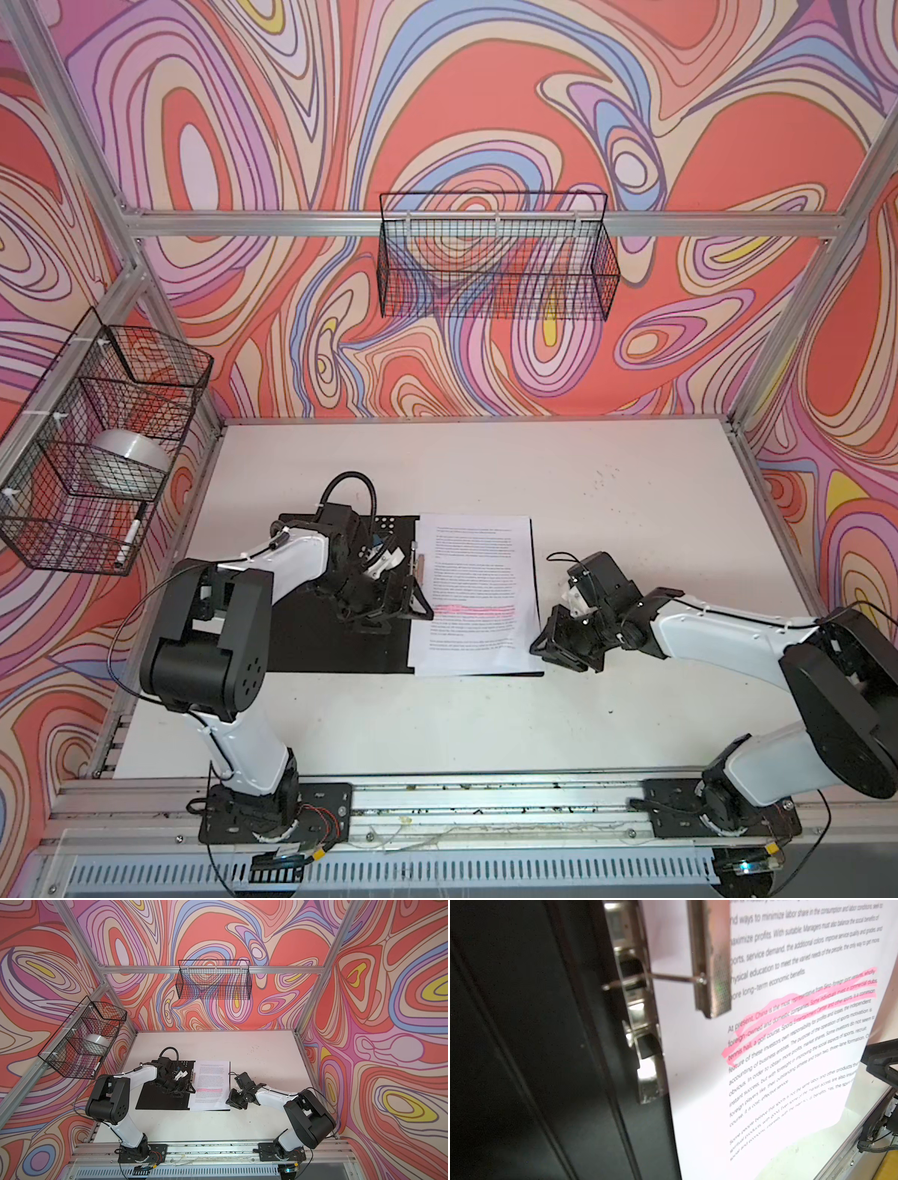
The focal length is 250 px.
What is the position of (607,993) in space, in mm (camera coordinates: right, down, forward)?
(-18, -12, 79)

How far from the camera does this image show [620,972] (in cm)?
7.6

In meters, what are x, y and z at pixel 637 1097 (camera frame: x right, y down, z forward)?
(-0.013, 0.020, 0.094)

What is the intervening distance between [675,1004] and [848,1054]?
0.19 meters

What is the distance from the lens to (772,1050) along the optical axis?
0.13 m

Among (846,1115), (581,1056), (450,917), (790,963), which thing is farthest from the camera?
(846,1115)

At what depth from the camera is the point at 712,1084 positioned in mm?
115

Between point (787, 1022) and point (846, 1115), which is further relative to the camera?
point (846, 1115)

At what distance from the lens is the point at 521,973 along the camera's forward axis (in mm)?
67

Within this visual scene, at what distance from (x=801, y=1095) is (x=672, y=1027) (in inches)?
5.17

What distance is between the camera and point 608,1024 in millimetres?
81

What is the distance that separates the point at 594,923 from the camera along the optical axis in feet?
0.24

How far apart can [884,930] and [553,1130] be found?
22.7cm

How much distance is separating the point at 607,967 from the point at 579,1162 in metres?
0.06

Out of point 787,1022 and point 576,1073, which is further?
point 787,1022

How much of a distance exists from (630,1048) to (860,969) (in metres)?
0.17

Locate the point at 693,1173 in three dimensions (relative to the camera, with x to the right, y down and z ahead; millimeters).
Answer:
(11, 66, 127)

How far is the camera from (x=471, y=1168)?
0.07 metres

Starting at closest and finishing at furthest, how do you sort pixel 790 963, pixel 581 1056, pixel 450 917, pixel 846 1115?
pixel 450 917 < pixel 581 1056 < pixel 790 963 < pixel 846 1115

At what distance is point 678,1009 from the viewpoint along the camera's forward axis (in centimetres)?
9.3

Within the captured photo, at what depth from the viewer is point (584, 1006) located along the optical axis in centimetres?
7.6

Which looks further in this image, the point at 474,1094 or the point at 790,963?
the point at 790,963
